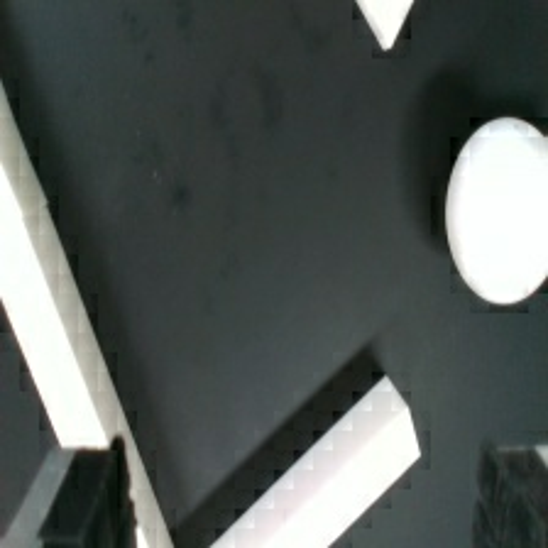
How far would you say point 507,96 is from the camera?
0.827ft

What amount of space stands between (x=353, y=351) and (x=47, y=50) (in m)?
0.202

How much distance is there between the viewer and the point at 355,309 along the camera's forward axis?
0.824 ft

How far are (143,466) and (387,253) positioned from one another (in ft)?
0.562

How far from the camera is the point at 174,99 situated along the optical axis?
218 millimetres

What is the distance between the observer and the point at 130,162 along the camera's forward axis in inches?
8.58

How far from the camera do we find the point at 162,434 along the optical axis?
0.239 metres

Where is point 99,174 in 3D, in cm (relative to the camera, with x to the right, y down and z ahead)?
(-10.0, -3.0, 21.6)

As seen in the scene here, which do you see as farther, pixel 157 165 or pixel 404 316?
pixel 404 316

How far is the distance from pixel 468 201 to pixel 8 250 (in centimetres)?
23.5

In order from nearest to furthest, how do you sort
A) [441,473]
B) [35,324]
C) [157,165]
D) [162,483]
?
[35,324], [157,165], [162,483], [441,473]

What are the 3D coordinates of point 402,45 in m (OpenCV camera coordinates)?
(0.076, -0.077, 0.236)

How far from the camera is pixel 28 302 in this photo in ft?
0.618

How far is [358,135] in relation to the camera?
0.781ft

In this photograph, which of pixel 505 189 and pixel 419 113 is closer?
pixel 505 189

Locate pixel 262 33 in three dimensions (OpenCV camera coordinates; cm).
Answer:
(-0.9, -7.6, 22.2)

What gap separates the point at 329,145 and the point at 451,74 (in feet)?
0.270

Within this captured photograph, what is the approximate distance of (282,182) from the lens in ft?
0.766

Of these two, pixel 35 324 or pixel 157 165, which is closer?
pixel 35 324

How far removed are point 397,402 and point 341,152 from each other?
0.305 ft

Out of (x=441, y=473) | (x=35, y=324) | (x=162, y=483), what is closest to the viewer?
(x=35, y=324)

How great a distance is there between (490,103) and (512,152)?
57mm

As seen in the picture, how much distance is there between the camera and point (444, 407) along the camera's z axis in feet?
0.889
